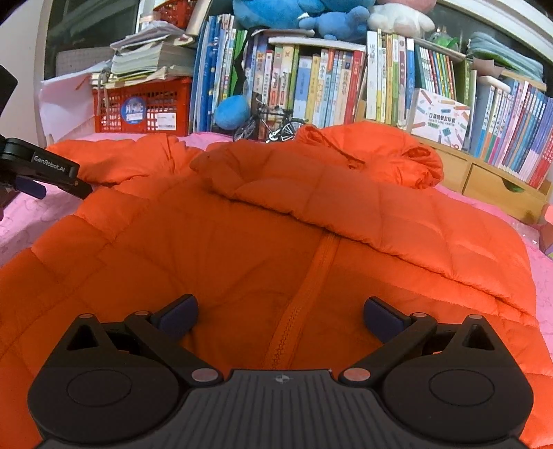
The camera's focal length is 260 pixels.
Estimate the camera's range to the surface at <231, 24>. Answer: Roughly 0.395 m.
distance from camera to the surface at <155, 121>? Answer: Somewhere near 0.529 m.
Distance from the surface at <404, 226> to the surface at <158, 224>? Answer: Straight line: 0.204 m.
